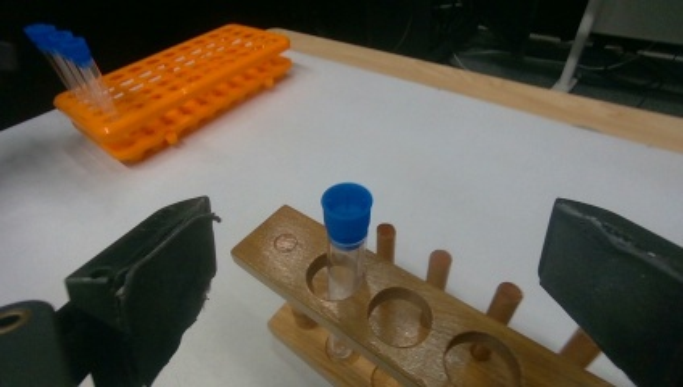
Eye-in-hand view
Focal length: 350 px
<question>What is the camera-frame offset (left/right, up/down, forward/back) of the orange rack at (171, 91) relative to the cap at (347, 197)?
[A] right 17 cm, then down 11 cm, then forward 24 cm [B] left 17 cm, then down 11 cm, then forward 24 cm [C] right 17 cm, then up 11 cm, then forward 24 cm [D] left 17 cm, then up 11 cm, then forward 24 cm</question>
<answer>D</answer>
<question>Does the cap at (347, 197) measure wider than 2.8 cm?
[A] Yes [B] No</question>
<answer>B</answer>
